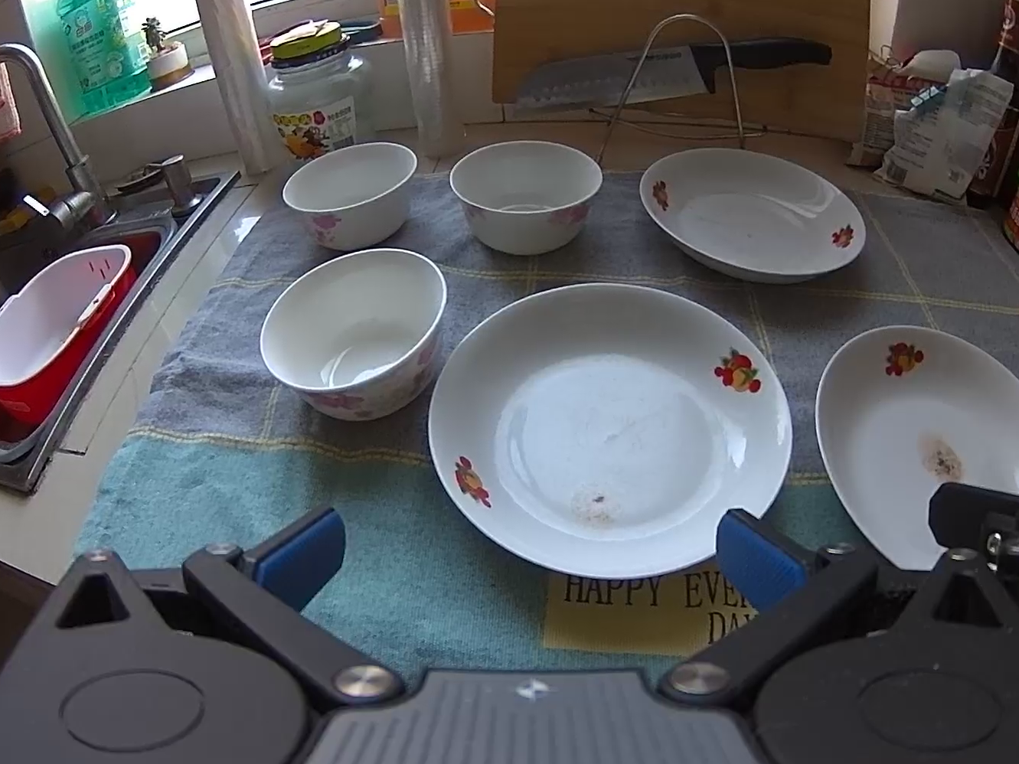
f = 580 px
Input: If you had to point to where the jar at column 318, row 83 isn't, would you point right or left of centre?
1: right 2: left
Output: 1
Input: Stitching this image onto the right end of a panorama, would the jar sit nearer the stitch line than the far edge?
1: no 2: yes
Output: 2
